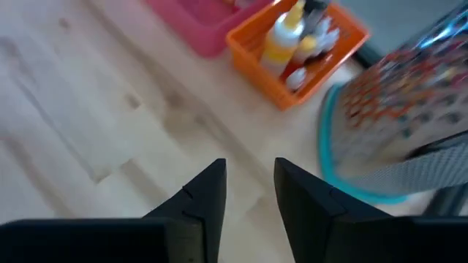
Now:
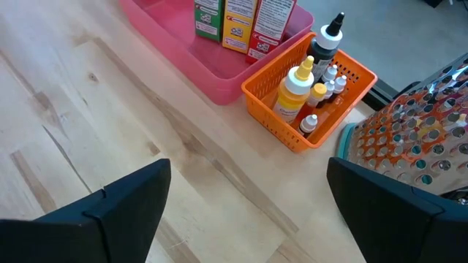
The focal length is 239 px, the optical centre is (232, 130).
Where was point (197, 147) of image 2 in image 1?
[179, 102]
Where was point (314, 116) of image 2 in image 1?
[301, 72]
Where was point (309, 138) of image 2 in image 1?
[295, 95]
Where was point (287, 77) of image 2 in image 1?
[274, 26]
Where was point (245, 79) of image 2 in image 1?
[230, 28]
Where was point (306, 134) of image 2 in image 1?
[292, 91]
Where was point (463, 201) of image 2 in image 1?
[436, 153]
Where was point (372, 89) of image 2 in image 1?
[362, 49]
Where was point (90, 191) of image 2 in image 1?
[68, 145]
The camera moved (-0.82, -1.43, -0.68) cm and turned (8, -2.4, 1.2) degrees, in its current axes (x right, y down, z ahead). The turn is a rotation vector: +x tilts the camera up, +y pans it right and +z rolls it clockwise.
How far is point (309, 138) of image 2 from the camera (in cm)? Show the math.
In image 1: (295, 95)
Lens distortion: small
Corrected for the turn = (295, 95) rotated by (-8, 2.4, -1.2) degrees = (305, 127)
Shift in y = 127 − 138 = -11 px
Pixels from centre = 127 − 130 = -3 px
Depth = (focal length × move down − pixels from centre × move ahead) / shift = (239 × (-1.43) − (-3) × (-0.68)) / (-11) = (-341.77 − 2.04) / (-11) = -343.81 / (-11) = 31.3 cm
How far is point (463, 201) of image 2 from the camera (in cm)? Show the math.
In image 1: (436, 153)
Lens distortion: small
Corrected for the turn = (436, 153) rotated by (-8, 2.4, -1.2) degrees = (460, 184)
Shift in y = 184 − 201 = -17 px
Pixels from centre = 184 − 130 = 54 px
Depth = (focal length × move down − pixels from centre × move ahead) / shift = (239 × (-1.43) − 54 × (-0.68)) / (-17) = (-341.77 − (-36.72)) / (-17) = -305.05 / (-17) = 17.9 cm
